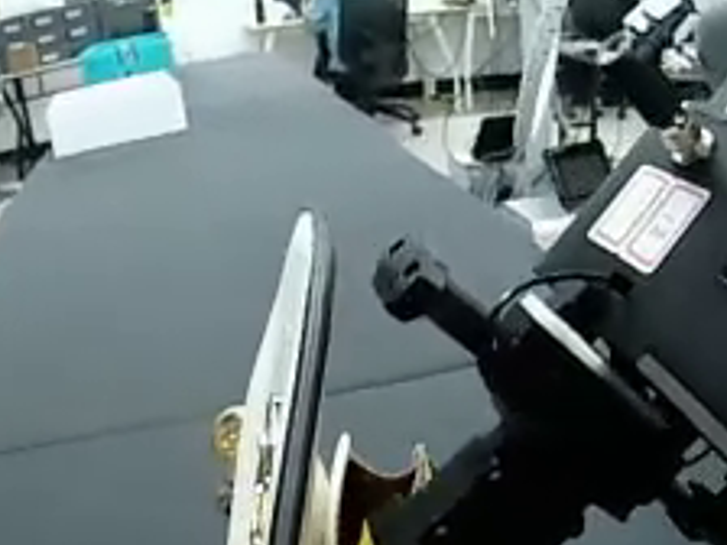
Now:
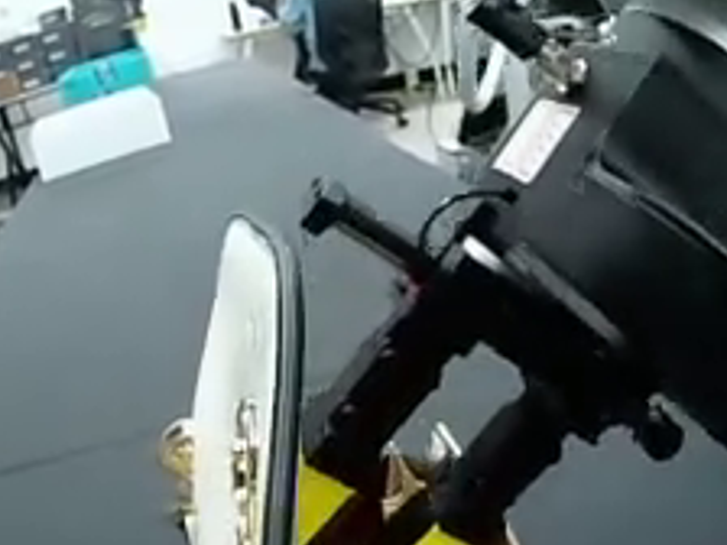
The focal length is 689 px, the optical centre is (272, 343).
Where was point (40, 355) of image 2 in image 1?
[44, 334]
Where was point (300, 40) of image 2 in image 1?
[322, 39]
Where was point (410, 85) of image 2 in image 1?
[428, 94]
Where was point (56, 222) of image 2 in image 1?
[67, 199]
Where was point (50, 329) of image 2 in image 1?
[55, 308]
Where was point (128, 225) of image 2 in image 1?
[140, 210]
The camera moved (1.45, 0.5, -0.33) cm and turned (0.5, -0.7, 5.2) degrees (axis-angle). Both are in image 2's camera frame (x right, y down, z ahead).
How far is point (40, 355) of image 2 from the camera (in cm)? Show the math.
Same point in image 1: (44, 334)
Lens distortion: too large to triangulate
Estimated depth ≈ 69.9 cm
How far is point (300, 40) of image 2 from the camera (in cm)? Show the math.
Same point in image 1: (322, 39)
Lens distortion: too large to triangulate
Estimated depth ≈ 421.5 cm
